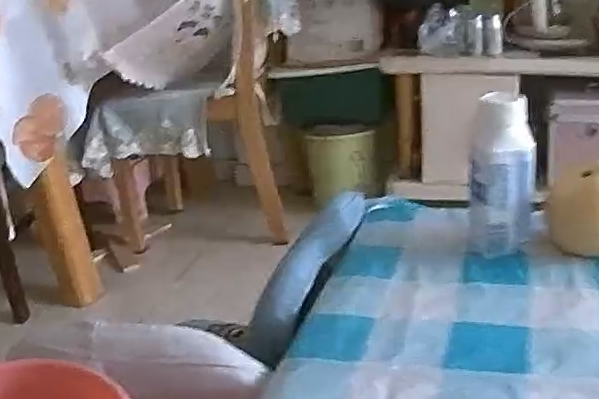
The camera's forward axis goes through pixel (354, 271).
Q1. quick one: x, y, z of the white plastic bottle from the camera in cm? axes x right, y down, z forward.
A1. [12.4, -8.6, 47.0]

